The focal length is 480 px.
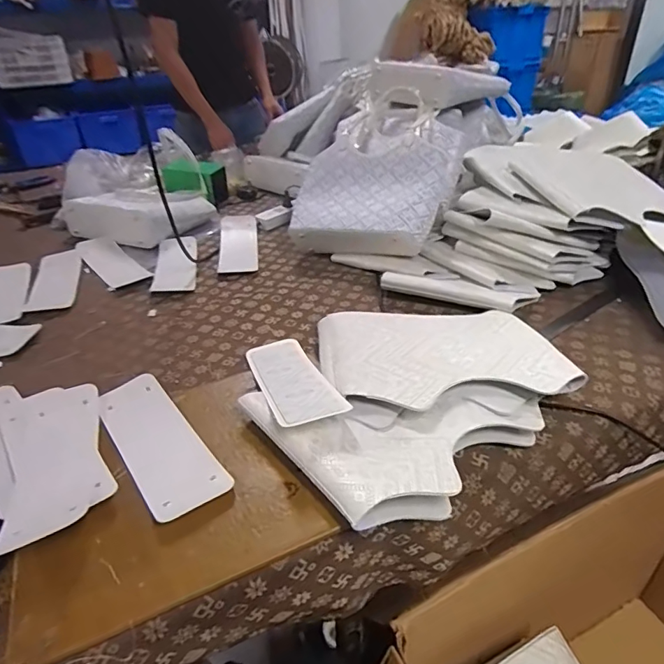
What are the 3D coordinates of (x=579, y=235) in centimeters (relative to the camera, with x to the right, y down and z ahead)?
(47.6, -18.5, 91.7)

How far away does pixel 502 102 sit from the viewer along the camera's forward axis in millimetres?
1431

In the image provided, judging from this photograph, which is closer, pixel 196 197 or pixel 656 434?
pixel 656 434

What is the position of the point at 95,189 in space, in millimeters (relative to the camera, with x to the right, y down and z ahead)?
(-646, -389, 1305)

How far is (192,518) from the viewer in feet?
1.619

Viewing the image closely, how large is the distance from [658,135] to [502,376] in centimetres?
220.7

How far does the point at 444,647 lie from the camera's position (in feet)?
2.412

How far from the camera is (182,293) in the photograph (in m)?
0.930

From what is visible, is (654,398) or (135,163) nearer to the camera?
(654,398)

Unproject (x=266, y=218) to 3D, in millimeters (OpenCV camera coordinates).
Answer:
(-166, -288, 1213)

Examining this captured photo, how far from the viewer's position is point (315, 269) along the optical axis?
1.011m

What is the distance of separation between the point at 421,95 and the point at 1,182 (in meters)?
1.300

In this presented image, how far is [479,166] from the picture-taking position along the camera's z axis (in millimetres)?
1117

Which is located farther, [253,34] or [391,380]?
[253,34]

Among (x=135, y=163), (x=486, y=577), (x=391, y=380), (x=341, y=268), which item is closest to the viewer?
(x=391, y=380)

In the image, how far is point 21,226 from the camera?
1256 mm

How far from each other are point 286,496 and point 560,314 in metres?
0.584

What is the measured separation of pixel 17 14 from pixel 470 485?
2.756m

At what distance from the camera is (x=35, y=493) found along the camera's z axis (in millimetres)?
530

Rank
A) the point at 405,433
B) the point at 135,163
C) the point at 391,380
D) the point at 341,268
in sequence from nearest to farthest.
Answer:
the point at 405,433
the point at 391,380
the point at 341,268
the point at 135,163

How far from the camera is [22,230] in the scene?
1.223 meters

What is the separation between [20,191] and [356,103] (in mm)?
1057

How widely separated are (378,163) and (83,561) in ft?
2.866
